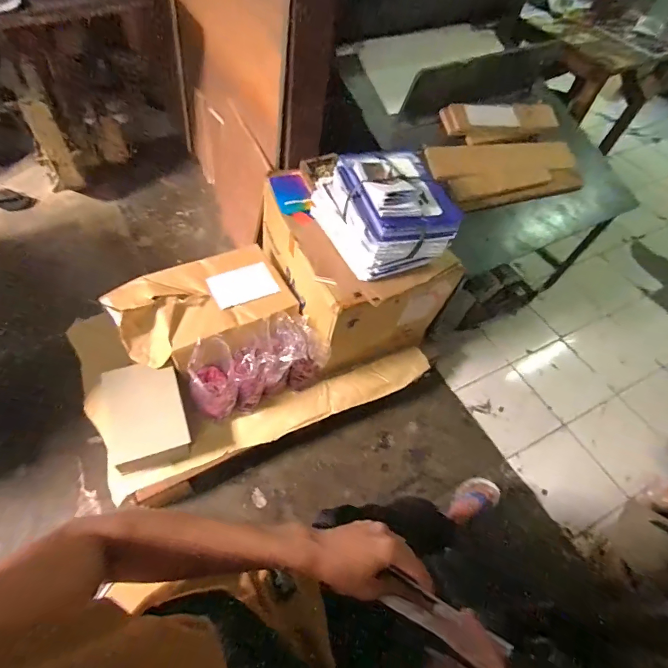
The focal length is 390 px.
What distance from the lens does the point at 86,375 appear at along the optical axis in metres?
1.403

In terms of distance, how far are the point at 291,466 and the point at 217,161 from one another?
1.466 meters

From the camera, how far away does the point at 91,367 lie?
1.408 m

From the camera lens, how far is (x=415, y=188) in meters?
0.988

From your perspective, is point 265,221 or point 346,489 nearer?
point 346,489

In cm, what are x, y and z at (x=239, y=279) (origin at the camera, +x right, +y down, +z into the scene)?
(-33.4, -18.2, 133.1)

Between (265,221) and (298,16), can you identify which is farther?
(265,221)

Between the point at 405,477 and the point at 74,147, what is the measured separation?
2.094 meters

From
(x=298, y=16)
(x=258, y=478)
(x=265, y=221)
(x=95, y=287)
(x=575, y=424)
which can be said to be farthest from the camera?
(x=95, y=287)

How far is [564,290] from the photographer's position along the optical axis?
2.117 meters

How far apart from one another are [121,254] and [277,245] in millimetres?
1125

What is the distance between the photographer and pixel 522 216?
1.434 meters

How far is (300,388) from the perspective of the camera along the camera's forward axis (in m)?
1.348

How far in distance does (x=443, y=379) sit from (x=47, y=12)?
2.171 meters

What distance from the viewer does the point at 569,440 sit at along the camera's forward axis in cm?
155.2

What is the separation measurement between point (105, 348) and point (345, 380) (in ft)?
3.040

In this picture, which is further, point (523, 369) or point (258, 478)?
point (523, 369)

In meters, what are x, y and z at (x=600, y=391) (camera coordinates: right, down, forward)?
(1.089, 0.247, 1.708)

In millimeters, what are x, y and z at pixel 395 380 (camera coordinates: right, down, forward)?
(209, 172, 1403)

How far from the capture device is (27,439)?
136.2 cm

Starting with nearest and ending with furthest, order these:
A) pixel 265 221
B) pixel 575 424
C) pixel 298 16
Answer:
pixel 298 16 < pixel 265 221 < pixel 575 424

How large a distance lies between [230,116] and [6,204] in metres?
1.385

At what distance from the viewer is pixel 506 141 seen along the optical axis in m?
1.493
